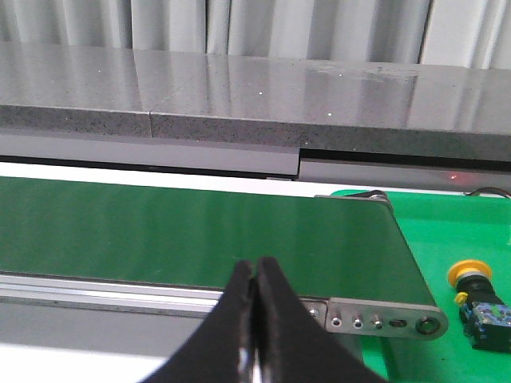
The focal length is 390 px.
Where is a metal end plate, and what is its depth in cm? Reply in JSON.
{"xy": [382, 317], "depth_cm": 27.0}
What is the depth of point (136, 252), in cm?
31.3
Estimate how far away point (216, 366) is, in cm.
6.5
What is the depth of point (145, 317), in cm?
29.2
